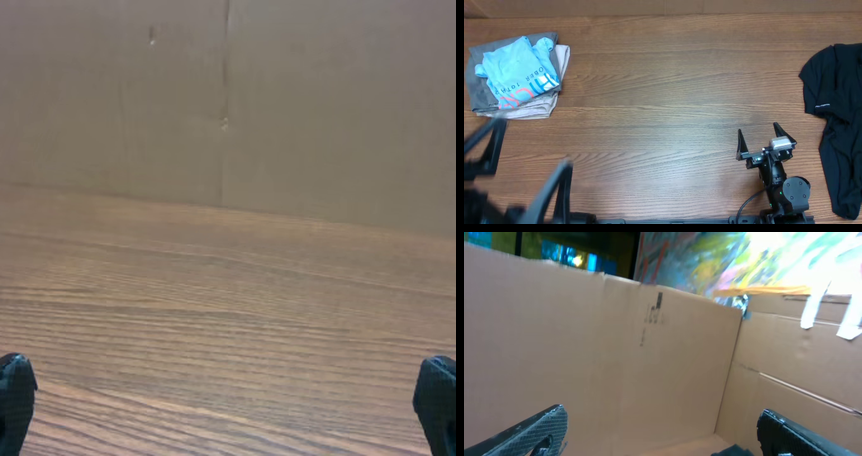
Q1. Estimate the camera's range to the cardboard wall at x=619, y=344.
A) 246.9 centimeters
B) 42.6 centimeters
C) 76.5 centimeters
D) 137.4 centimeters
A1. C

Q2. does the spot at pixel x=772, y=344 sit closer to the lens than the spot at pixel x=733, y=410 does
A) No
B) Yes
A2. B

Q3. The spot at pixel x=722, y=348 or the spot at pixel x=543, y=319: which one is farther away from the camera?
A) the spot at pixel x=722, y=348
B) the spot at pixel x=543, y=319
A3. A

